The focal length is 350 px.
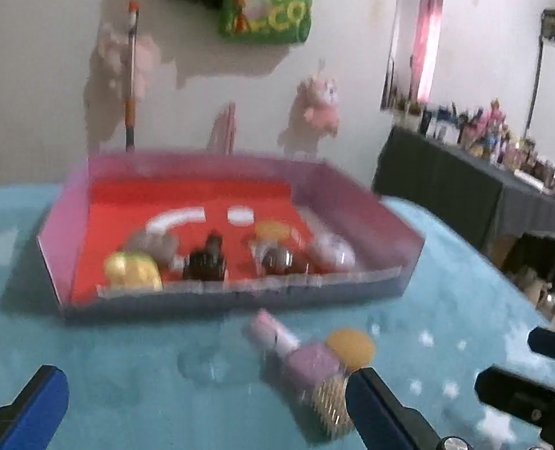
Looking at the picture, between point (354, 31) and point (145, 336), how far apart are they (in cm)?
149.8

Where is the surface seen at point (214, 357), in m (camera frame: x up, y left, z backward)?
(-0.090, 0.041, -0.224)

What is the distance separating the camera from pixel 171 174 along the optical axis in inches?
16.39

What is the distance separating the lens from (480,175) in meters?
1.123

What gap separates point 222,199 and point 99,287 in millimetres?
216

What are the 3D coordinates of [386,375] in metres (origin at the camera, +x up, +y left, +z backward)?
(-0.108, -0.087, -0.241)

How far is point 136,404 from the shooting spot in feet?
0.573

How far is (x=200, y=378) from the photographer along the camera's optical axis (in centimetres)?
20.5

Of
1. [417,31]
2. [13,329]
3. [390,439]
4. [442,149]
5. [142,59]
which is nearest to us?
[390,439]

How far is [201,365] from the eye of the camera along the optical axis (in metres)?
0.214

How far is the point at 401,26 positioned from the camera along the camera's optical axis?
1.381m

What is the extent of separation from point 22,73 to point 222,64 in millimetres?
749

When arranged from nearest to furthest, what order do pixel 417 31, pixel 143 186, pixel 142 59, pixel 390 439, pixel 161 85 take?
pixel 390 439
pixel 143 186
pixel 142 59
pixel 161 85
pixel 417 31

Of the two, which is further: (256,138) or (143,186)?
(256,138)

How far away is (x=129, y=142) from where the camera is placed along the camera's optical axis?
1.092 meters

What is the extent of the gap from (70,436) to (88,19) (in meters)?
1.306

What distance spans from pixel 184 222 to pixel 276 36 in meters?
0.987

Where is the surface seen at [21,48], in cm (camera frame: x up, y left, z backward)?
(69.1, 86.0, -90.9)

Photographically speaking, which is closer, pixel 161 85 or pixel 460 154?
pixel 161 85

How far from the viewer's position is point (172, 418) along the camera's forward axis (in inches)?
6.81

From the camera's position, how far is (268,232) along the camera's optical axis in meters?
0.368

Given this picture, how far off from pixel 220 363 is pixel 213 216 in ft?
0.734

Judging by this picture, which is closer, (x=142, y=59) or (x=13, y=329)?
(x=13, y=329)
